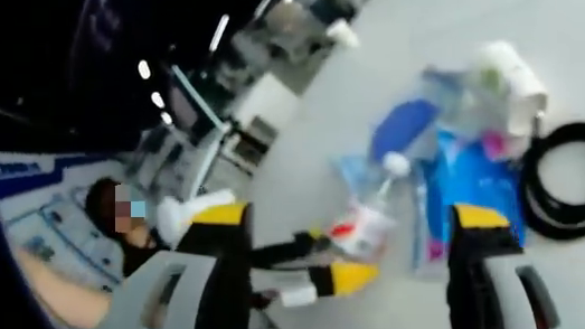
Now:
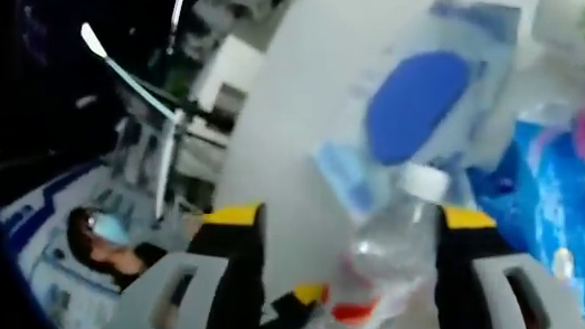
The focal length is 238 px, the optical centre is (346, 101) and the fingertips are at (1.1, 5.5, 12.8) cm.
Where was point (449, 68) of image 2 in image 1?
[422, 110]
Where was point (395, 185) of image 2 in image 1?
[383, 174]
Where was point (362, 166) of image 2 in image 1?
[367, 165]
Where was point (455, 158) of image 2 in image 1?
[417, 158]
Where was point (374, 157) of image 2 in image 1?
[374, 159]
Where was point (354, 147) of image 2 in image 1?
[362, 155]
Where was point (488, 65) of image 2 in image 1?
[444, 107]
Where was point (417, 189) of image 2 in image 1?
[388, 162]
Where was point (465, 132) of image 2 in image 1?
[424, 144]
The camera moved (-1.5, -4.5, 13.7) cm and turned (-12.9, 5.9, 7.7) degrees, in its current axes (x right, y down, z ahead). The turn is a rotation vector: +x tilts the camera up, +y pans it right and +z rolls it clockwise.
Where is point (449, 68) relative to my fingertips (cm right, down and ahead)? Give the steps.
In image 1: (422, 110)
Lens distortion: small
With the camera's turn undone = (422, 110) rotated by (12.9, -5.9, -7.7) degrees = (394, 48)
Shift in x = 394 - 449 = -55 px
Pixels from centre = 394 - 346 = 48 px
Depth = (focal length * move right - pixels from centre * move ahead) / shift = (238 * (-1.5) - 48 * 13.7) / (-55) = (-357 - 657.6) / (-55) = -1014.6 / (-55) = 18.4 cm
Right of the camera: about 8.6 cm
Down from the camera: about -2.8 cm
Offset = (right, down, depth) - fingertips = (8.6, -2.8, 18.4) - (1.1, 5.5, 12.8) = (7.5, -8.3, 5.6) cm
If I closed now, would that point be between the fingertips? no
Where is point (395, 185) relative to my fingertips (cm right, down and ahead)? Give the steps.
In image 1: (383, 174)
Lens distortion: small
With the camera's turn undone = (383, 174) rotated by (12.9, -5.9, -7.7) degrees = (363, 114)
Shift in y = 114 - 185 = -71 px
Pixels from centre = 114 - 101 = 13 px
Depth = (focal length * move down - pixels from centre * move ahead) / shift = (238 * (-4.5) - 13 * 13.7) / (-71) = (-1071 - 178.1) / (-71) = -1249.1 / (-71) = 17.6 cm
Right of the camera: about 3.8 cm
Down from the camera: about 6.6 cm
Offset = (right, down, depth) - fingertips = (3.8, 6.6, 17.6) - (1.1, 5.5, 12.8) = (2.7, 1.1, 4.8) cm
If I closed now, would that point be between the fingertips? no
